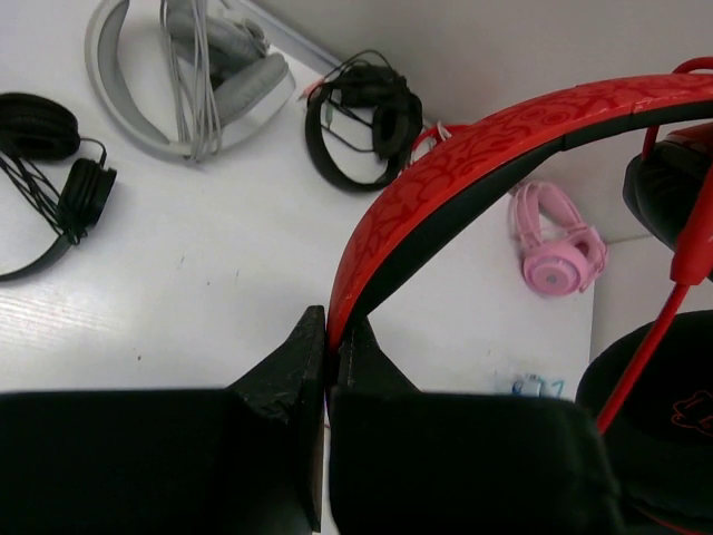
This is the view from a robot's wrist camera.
Comparing the headphones located at (x=563, y=266) with the earcup located at (x=241, y=91) by longest dimension, the larger is the headphones.
In terms of distance to the camera, between the earcup located at (x=241, y=91) and the headphones located at (x=563, y=266) the larger belongs to the headphones.
The headphones located at (x=563, y=266) and the earcup located at (x=241, y=91) are 57 cm apart.
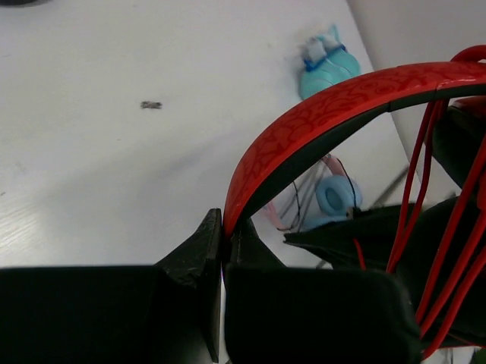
In terms of distance to the camera, between the earcup located at (x=336, y=196) and the headphones located at (x=331, y=115) the larger belongs to the earcup.
The headphones located at (x=331, y=115) and the earcup located at (x=336, y=196) are 48 cm apart.
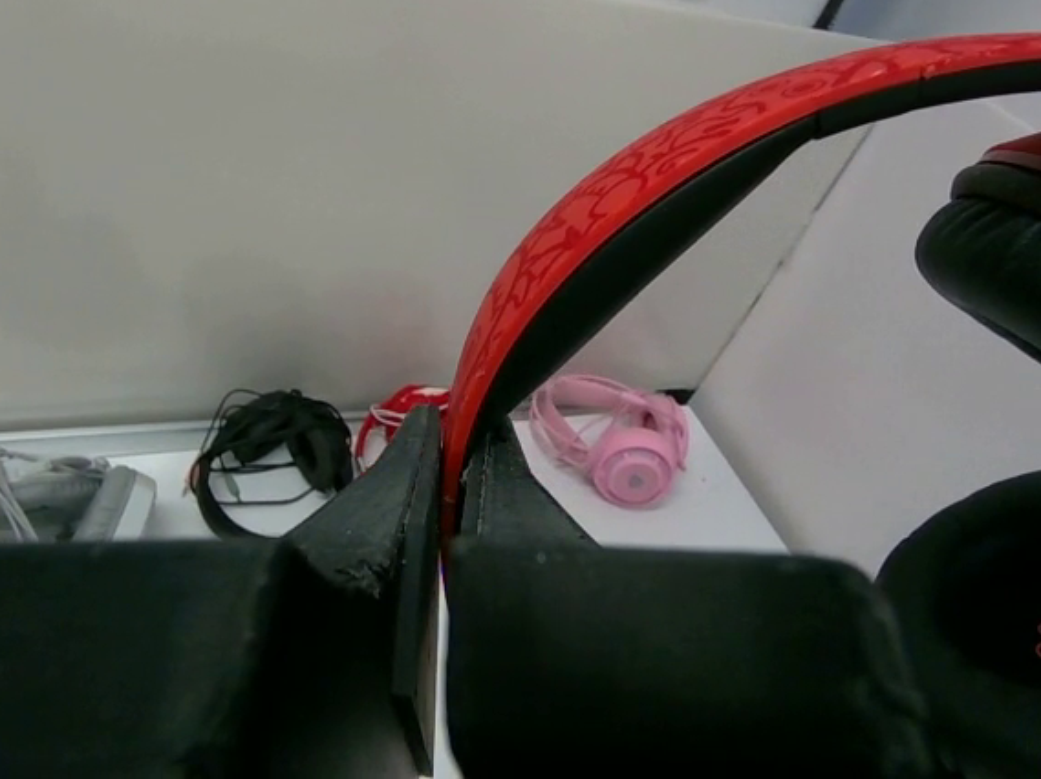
In terms of distance to the camera, between the earcup located at (x=998, y=258) and the headphones located at (x=632, y=463) the larger belongs to the headphones.
The headphones located at (x=632, y=463) and the earcup located at (x=998, y=258) are 77 cm apart.
